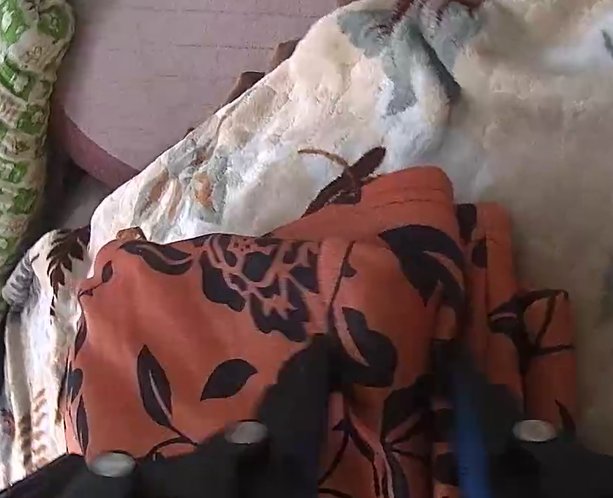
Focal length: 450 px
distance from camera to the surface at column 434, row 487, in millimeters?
Close to 97 mm.

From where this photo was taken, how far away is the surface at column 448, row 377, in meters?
Roughly 0.101 m from the viewpoint.

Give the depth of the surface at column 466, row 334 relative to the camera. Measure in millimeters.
118 mm.

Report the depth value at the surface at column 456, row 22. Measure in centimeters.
17.0 cm.

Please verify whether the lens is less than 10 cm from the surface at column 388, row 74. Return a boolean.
False

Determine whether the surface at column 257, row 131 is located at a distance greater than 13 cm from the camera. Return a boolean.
True

